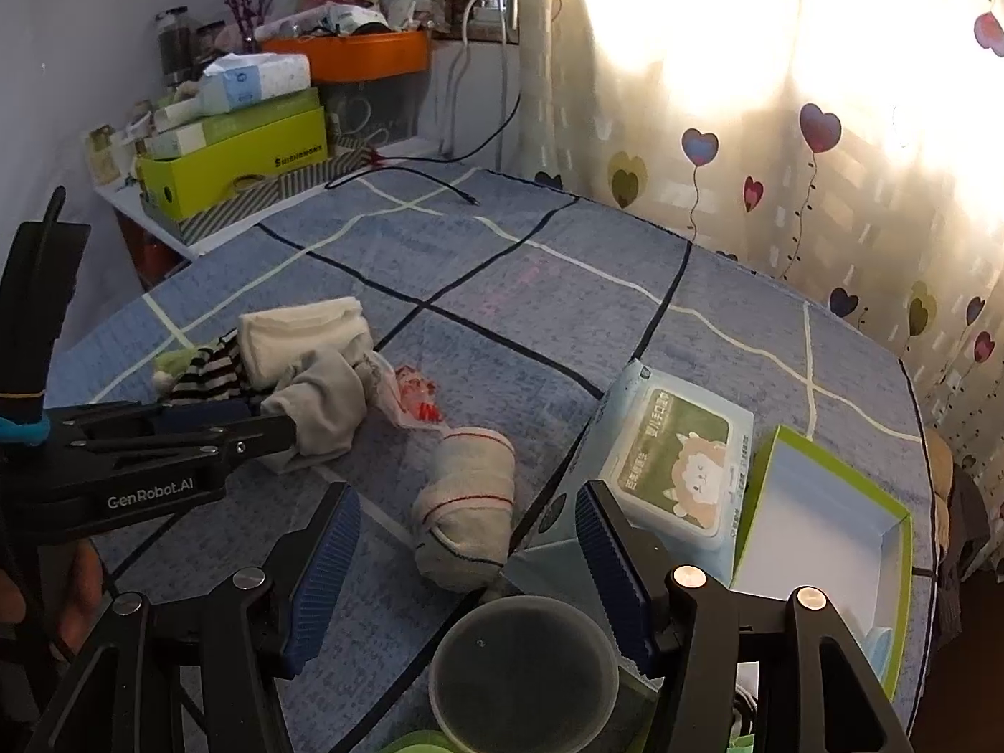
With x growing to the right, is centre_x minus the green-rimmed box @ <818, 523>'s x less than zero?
Yes.
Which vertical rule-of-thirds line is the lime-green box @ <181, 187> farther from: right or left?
Right.
